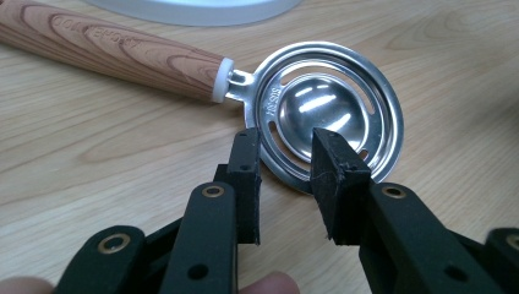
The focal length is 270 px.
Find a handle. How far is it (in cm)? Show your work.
Location: (75, 39)
Edge pixels: (105, 74), (119, 26)
Size in pixels = sqrt((119 - 105)^2 + (74 - 26)^2) = 50 px
Actual size ≈ 2.0 cm
Depth = focal length * actual size / size in pixels = 270 * 2.0 / 50 = 10.8 cm
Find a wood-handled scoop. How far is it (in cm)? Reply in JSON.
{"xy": [316, 87], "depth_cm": 11.3}
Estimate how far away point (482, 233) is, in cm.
12.4
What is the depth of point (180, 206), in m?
0.099
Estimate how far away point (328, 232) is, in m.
0.078
